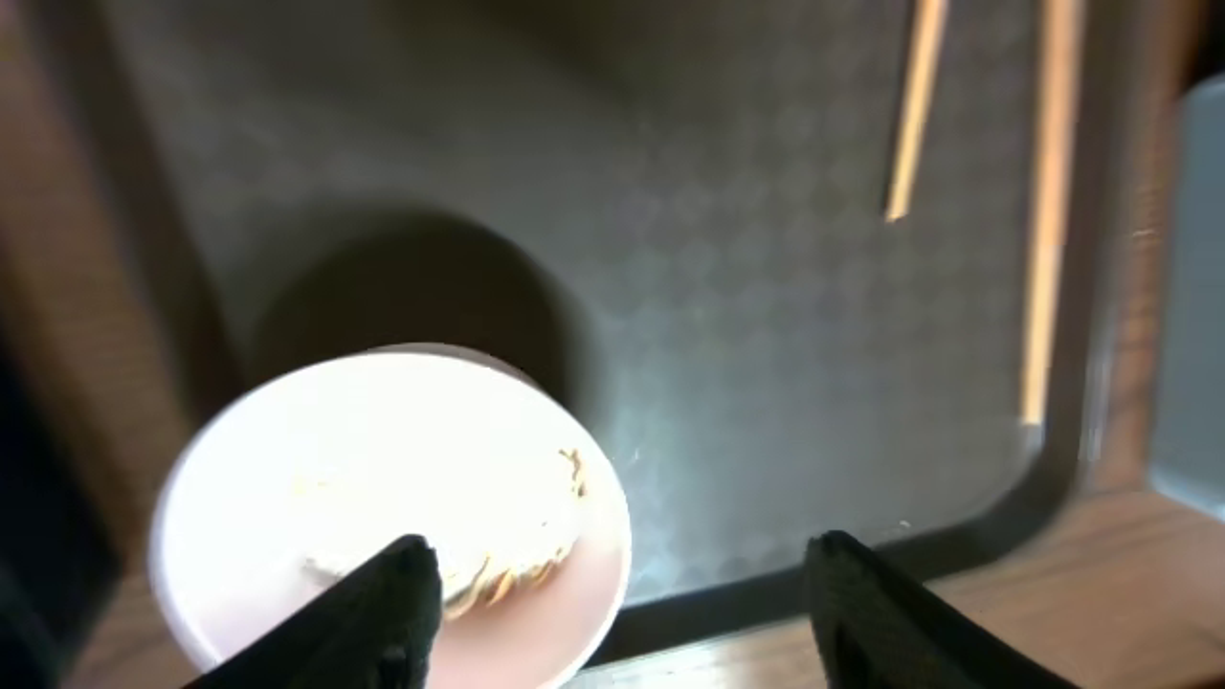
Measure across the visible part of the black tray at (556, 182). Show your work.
Real span ≈ 31.7 cm
Edge pixels: (163, 331), (1107, 331)
Span in pixels = 1107 - 163 = 944 px
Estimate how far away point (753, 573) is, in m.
0.24
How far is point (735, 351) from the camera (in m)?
0.21
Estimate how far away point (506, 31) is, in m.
0.17
